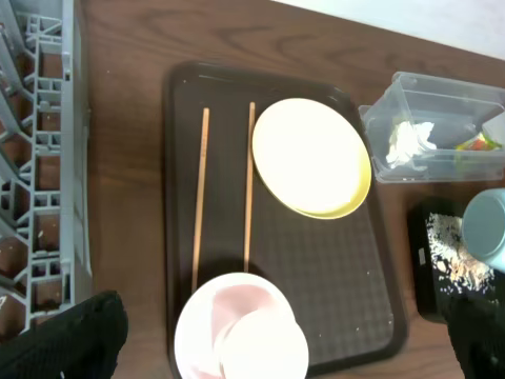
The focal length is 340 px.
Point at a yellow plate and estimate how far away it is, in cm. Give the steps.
Location: (309, 152)
Edges: (273, 105), (349, 212)
Apparent span = sqrt((349 - 273)^2 + (212 - 105)^2) = 131 px
Physical span ≈ 18.3 cm
Distance from the camera = focal length * physical span / apparent span = 340 * 18.3 / 131 = 47.5 cm
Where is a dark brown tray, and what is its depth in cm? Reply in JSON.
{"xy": [321, 257], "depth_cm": 44.4}
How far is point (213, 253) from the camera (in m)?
0.39
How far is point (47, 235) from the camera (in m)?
0.33
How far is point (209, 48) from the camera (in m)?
0.49
